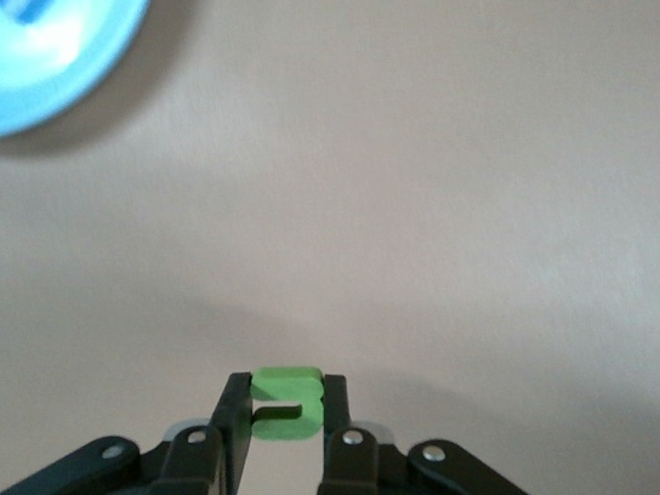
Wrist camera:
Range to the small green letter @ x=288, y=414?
14.9 centimeters
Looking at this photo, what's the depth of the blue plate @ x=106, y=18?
22.3 centimeters
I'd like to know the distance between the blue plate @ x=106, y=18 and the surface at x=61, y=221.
10.5 centimeters
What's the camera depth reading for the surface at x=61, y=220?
24.1 centimeters
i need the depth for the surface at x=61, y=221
24.1 centimeters
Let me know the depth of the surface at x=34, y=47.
23.2 centimeters
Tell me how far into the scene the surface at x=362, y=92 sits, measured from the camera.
23.0 centimeters
